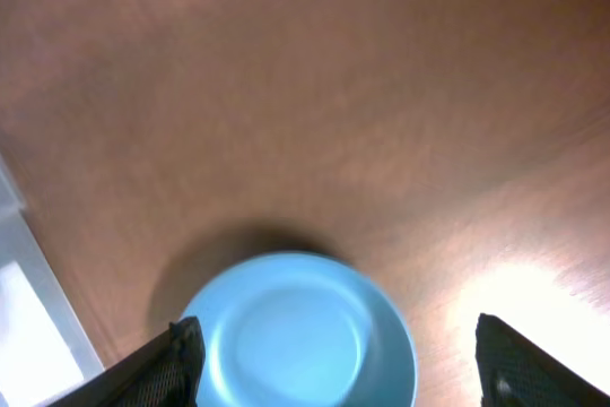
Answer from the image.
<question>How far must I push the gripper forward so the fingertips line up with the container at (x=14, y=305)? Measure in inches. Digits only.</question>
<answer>7.3</answer>
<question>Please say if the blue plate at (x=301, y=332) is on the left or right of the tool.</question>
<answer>left</answer>
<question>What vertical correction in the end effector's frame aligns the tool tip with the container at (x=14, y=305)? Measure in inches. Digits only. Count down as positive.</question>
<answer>5.9</answer>
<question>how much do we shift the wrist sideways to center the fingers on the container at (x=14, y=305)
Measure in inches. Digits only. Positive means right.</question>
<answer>-11.3</answer>
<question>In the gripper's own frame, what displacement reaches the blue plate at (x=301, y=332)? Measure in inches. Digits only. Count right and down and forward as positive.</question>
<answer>[-1.1, 7.1, 7.3]</answer>
